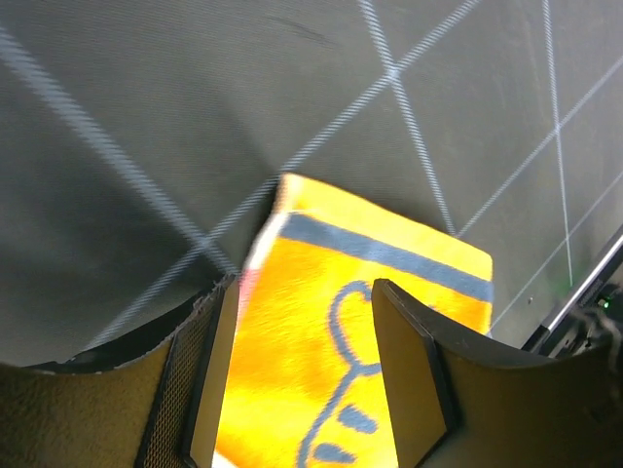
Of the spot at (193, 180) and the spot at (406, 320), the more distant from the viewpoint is the spot at (193, 180).
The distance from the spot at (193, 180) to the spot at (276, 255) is 0.044 meters.
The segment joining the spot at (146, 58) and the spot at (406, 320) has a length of 0.103 meters.
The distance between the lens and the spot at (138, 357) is 0.071 meters.
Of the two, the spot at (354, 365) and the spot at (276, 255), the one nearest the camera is the spot at (276, 255).
